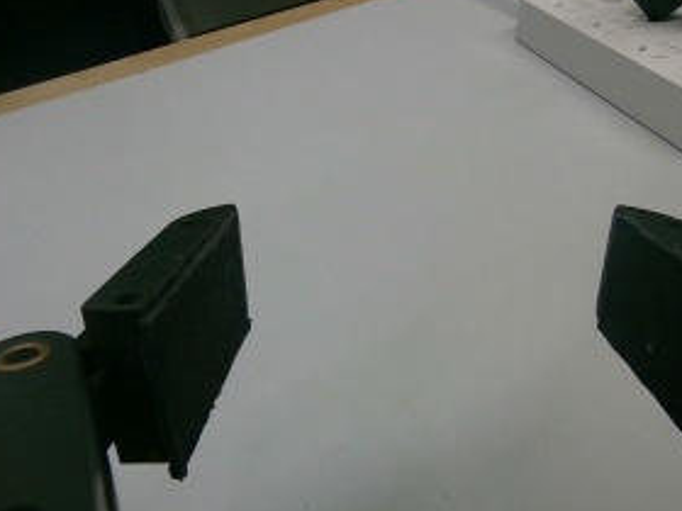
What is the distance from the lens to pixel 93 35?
172.0cm

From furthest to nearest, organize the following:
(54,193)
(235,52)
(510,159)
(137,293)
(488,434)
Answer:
(235,52), (54,193), (510,159), (488,434), (137,293)

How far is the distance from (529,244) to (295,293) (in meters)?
0.11

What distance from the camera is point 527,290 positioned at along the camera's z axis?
21.5 cm

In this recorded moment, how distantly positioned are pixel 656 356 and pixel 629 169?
209 mm

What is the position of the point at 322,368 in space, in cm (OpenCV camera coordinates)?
(-0.7, 4.4, 20.4)

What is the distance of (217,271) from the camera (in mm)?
97

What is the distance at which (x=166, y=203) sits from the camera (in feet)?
1.00

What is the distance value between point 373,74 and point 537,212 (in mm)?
193

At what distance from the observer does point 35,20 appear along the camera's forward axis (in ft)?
5.37

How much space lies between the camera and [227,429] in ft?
0.63

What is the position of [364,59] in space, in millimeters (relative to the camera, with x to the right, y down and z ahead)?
(19, -152, 412)

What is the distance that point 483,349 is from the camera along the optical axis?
19.7cm

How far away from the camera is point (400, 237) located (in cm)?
25.3

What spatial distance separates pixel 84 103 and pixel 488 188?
1.041ft

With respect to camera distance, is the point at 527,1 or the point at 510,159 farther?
the point at 527,1

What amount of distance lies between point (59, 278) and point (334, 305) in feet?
0.46

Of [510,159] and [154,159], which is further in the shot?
[154,159]

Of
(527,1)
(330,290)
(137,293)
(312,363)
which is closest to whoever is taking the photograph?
(137,293)

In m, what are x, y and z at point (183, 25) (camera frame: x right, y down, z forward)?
(-0.495, -0.732, 1.737)

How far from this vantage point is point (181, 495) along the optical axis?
0.18 metres

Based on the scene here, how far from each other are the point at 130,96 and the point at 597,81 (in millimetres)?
332

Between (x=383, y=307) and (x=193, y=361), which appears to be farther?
(x=383, y=307)
